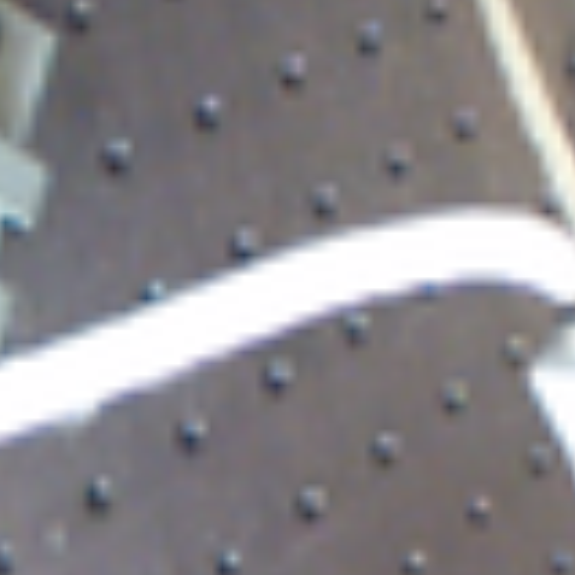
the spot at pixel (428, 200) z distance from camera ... 30.0 cm
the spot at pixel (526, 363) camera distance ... 31.8 cm
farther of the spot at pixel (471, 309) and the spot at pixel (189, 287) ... The spot at pixel (471, 309)
